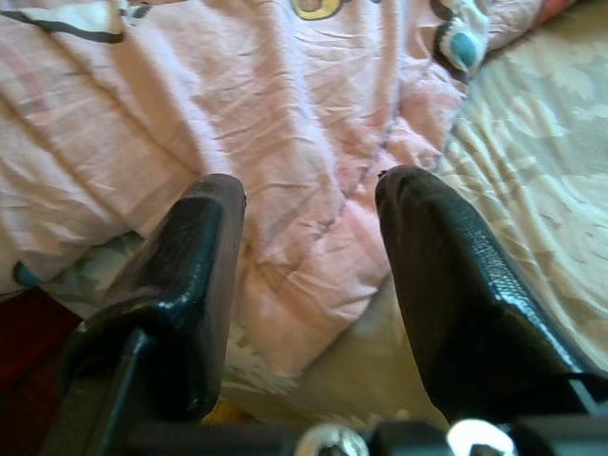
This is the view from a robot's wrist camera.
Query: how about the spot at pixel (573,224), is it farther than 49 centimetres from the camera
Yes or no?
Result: no
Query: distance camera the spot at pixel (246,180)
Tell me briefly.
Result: I'd estimate 22.8 centimetres.
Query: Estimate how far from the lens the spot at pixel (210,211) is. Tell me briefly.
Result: The depth is 7.0 centimetres.
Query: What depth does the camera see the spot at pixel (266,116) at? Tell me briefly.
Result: 24.0 centimetres, roughly.
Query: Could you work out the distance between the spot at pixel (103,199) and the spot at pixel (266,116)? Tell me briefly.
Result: Looks like 11.4 centimetres.
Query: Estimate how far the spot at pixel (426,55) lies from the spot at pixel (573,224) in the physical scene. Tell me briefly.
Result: It comes to 16.3 centimetres.
